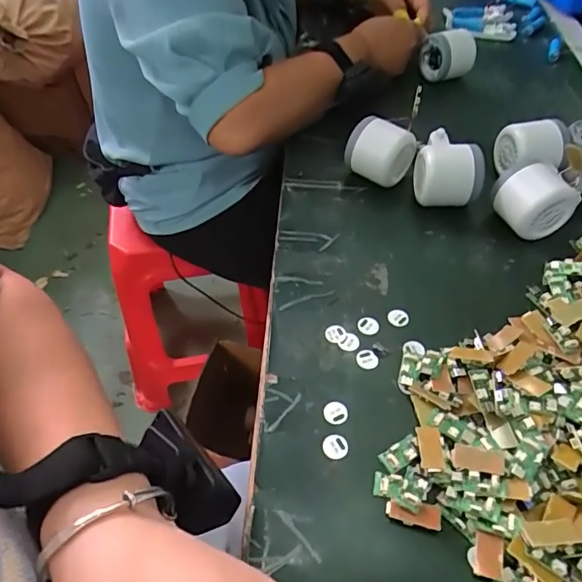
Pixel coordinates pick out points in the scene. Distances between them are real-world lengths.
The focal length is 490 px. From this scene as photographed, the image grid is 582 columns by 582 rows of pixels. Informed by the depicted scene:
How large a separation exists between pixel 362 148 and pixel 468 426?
0.307 meters

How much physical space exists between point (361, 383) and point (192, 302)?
1.082 meters

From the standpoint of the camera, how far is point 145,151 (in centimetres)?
73.5

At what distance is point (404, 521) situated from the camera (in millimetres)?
298

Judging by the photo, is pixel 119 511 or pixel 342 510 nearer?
pixel 119 511

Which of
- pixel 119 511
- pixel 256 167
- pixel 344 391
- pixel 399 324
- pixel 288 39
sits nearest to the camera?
pixel 119 511

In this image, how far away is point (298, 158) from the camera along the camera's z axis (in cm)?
63.5

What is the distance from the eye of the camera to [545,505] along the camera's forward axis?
30.4 cm

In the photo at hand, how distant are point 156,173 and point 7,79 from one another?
120.3cm

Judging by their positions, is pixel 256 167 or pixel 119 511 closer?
pixel 119 511

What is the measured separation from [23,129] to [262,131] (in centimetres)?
160.1

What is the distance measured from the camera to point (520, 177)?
1.535ft

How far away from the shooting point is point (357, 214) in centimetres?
50.6

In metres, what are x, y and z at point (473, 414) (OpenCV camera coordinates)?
(0.131, 0.088, 0.349)

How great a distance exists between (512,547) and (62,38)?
74.18 inches

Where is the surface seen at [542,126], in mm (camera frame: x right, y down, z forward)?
(272, -178, 528)

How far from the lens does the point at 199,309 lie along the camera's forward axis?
54.60 inches

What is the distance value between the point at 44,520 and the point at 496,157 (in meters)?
0.543

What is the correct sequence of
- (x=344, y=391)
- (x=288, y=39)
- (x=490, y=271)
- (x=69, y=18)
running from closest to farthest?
(x=344, y=391) → (x=490, y=271) → (x=288, y=39) → (x=69, y=18)

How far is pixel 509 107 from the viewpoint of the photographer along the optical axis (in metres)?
0.761

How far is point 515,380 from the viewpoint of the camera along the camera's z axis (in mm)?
355

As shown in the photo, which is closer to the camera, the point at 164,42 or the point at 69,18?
the point at 164,42

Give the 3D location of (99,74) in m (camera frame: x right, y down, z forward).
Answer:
(-0.262, -0.296, 0.667)
